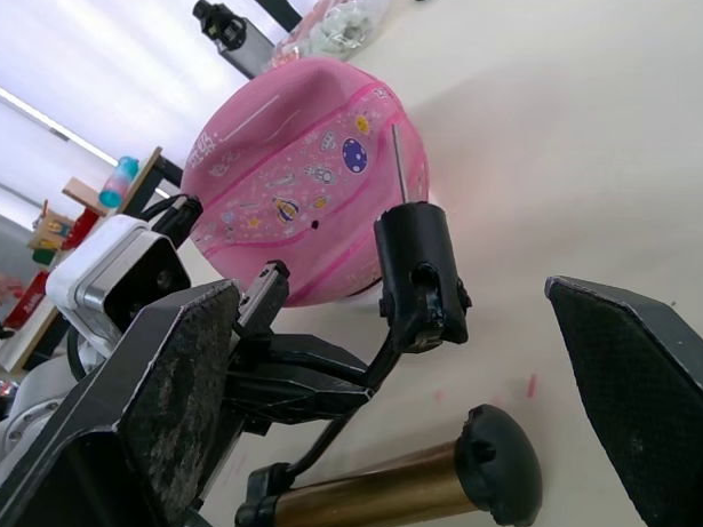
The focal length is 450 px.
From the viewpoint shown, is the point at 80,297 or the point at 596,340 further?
the point at 80,297

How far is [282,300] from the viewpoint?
0.233m

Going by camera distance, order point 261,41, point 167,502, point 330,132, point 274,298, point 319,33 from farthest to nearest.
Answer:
point 261,41 > point 319,33 > point 330,132 > point 274,298 > point 167,502

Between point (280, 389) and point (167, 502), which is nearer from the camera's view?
point (167, 502)

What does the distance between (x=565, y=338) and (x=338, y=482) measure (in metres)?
0.173

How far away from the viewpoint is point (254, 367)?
0.193m

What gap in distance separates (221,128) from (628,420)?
0.296m

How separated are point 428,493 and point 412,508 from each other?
0.040 feet

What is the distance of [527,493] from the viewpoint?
17.4 centimetres

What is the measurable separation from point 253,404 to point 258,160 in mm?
196

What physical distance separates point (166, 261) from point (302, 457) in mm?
165

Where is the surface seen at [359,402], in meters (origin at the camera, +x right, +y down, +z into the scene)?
(0.003, 0.054, 0.174)

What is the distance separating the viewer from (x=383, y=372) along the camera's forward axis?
0.563ft

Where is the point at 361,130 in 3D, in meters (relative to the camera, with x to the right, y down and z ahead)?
(0.006, -0.080, 0.270)

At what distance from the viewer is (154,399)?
0.205 feet

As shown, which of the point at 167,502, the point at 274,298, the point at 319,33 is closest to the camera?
the point at 167,502

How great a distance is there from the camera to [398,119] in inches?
10.36

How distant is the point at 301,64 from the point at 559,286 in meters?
0.234

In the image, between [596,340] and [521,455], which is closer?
[596,340]

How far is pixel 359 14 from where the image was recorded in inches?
24.29

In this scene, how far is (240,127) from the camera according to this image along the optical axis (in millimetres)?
303

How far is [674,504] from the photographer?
6.3cm

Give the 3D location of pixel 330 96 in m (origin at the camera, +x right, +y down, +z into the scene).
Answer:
(-0.013, -0.104, 0.279)
